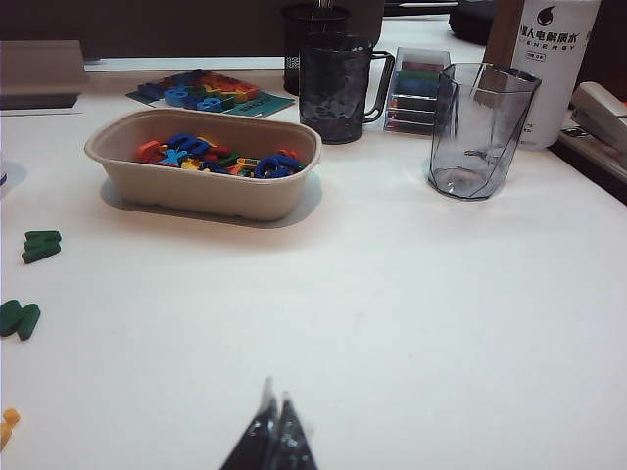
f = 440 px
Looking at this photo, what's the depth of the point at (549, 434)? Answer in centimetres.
22.7cm.

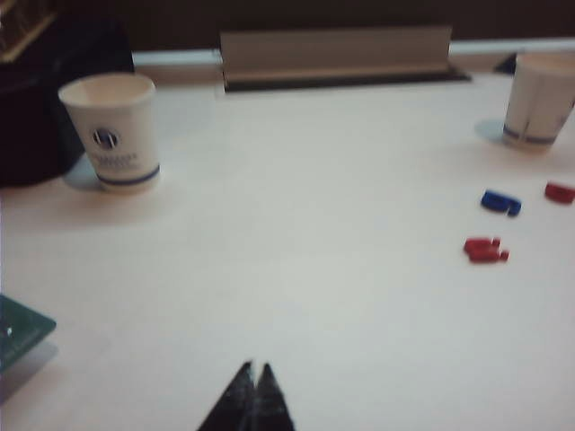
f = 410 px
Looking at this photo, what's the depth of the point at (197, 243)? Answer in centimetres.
31.7cm.

